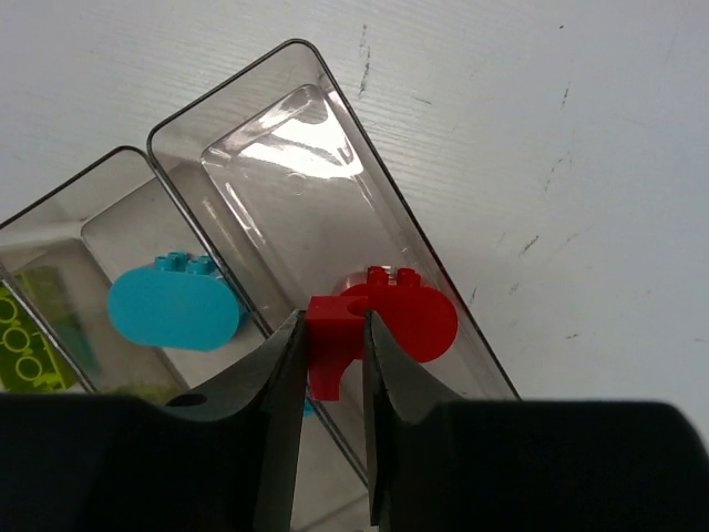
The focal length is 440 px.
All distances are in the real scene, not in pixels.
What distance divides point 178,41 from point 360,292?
0.157m

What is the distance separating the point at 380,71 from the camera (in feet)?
0.733

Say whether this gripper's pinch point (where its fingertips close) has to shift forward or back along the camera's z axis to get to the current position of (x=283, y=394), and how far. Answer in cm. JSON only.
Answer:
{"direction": "back", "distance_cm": 5.7}

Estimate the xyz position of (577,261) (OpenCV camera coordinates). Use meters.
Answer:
(0.126, -0.007, 0.243)

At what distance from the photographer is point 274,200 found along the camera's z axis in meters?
0.234

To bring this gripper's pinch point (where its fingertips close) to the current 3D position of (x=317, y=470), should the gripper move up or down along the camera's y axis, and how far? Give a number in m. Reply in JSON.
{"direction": "down", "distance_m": 0.103}

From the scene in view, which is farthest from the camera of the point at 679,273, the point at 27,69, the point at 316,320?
the point at 679,273

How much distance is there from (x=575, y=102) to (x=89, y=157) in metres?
0.260

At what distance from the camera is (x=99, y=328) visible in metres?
0.244

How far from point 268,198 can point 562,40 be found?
0.174 meters

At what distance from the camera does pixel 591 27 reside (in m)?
0.222

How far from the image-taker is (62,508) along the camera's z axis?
0.030 m

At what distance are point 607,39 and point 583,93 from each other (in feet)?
0.095

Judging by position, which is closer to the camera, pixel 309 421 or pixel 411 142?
pixel 411 142

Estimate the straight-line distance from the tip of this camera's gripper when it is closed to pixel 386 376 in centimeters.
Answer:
6.1

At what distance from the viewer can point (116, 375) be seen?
0.818 feet

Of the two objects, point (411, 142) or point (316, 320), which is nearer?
point (316, 320)

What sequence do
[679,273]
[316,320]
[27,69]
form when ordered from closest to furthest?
[316,320]
[27,69]
[679,273]

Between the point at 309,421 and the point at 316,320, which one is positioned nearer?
the point at 316,320

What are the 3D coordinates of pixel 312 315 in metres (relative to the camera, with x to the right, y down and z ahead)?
(-0.014, 0.014, 0.144)

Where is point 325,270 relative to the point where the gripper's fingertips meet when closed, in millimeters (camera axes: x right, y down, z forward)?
(-10, -17, 91)

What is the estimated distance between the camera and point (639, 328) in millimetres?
251

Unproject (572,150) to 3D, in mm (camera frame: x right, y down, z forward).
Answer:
(117, -66, 233)

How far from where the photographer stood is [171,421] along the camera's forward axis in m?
0.043

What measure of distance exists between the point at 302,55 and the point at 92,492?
0.589 ft

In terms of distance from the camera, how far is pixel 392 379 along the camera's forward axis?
0.289ft

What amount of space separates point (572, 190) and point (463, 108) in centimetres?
7.5
